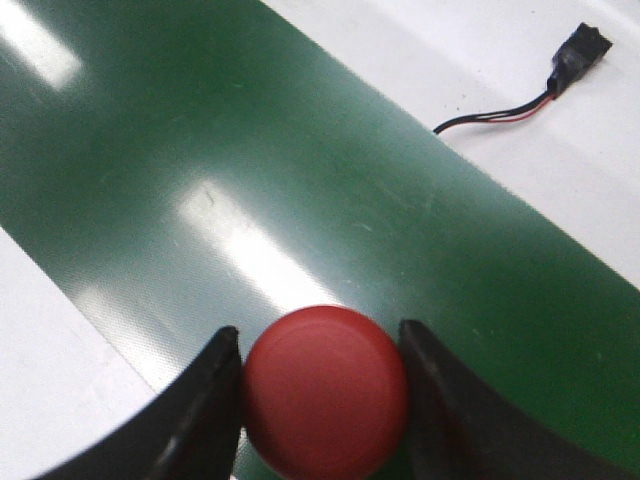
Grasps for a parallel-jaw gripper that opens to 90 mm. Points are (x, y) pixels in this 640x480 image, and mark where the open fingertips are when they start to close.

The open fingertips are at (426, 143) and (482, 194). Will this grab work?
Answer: No

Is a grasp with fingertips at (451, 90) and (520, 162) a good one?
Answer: Yes

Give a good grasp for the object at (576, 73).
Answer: [[549, 33], [606, 79]]

